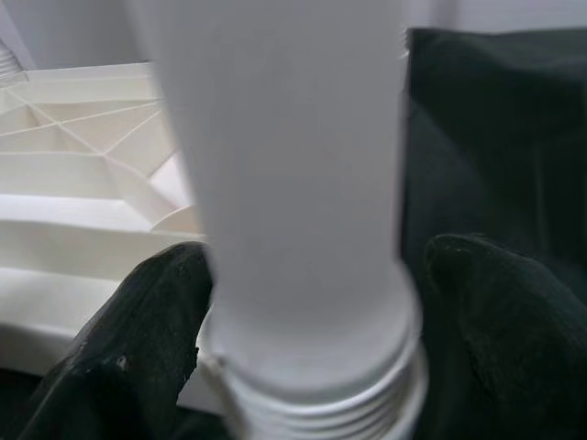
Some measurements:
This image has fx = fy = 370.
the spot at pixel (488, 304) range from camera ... 7.3 centimetres.
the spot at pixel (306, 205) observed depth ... 6.1 centimetres.
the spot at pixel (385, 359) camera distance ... 7.7 centimetres.
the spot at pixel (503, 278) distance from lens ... 7.1 centimetres.
